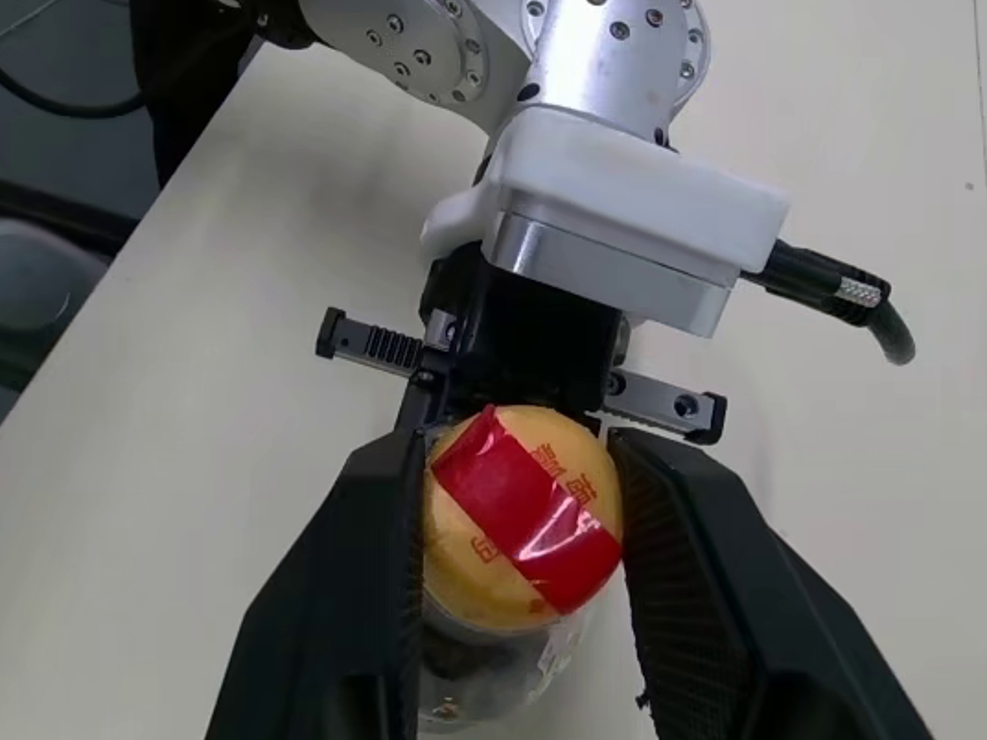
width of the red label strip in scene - 1.0 cm
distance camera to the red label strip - 8.3 cm
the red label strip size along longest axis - 2.4 cm
